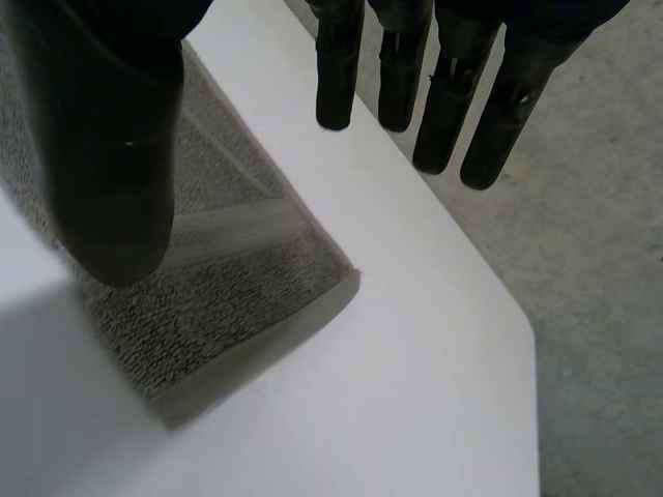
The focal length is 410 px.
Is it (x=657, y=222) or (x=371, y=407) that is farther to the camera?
(x=657, y=222)

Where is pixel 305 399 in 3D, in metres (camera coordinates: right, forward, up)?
(-0.014, 0.252, -0.095)

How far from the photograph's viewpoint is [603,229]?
611mm

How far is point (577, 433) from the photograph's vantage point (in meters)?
0.728

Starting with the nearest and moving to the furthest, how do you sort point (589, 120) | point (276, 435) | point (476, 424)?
1. point (276, 435)
2. point (476, 424)
3. point (589, 120)

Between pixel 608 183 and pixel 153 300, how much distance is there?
637 millimetres

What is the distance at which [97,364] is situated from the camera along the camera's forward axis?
0.588 ft

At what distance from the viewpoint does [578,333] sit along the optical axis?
0.674 metres

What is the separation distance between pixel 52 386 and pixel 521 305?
0.697m

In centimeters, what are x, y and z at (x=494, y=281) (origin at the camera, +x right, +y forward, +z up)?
(27.6, 67.3, -6.0)

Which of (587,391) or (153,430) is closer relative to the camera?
(153,430)

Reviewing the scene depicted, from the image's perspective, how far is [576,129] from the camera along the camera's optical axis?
0.585 m

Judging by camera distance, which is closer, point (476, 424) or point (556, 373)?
point (476, 424)

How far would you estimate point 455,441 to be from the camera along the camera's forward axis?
13.58 inches

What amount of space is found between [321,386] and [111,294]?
0.139 m

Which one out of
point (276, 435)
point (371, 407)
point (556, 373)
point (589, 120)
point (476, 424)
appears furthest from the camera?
point (556, 373)

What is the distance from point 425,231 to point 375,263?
0.183m

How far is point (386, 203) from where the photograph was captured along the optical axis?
0.521 m

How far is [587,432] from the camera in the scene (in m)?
0.719

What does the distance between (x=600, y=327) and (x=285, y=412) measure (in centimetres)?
63.0

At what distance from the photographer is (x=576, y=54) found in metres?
0.556

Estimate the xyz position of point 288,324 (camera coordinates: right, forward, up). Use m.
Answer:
(-0.026, 0.275, -0.054)

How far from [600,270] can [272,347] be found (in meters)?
0.594
